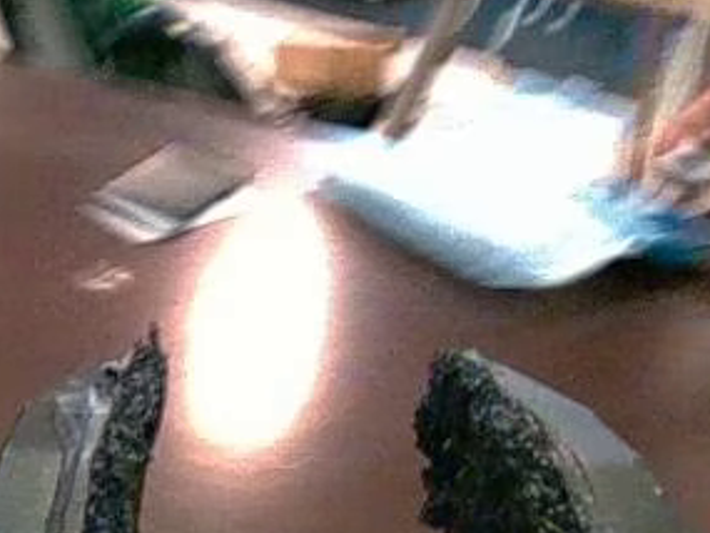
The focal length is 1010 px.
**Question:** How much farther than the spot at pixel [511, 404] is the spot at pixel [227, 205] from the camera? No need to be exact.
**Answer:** 18 inches.

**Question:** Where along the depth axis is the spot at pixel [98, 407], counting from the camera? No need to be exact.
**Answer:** 4 inches.

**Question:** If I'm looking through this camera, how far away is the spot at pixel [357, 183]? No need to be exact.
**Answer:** 24 inches.

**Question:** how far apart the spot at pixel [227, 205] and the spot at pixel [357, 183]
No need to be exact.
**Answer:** 3 inches.

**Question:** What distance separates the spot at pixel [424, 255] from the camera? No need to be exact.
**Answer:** 23 inches.

